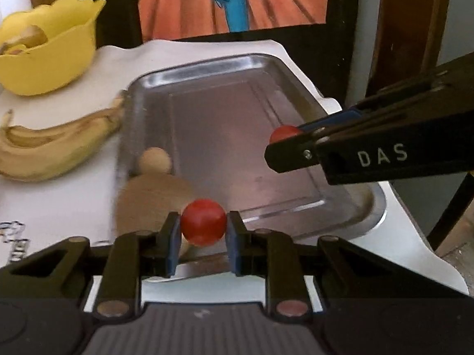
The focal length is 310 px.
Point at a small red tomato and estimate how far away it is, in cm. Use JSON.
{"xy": [203, 221], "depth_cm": 13.9}
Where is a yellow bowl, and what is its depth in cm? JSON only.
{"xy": [44, 62], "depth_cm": 36.0}
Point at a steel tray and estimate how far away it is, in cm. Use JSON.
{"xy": [288, 74], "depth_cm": 35.8}
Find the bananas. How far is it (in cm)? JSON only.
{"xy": [53, 144], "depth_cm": 25.8}
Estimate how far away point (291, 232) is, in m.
0.21
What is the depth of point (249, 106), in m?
0.34
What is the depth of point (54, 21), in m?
0.47
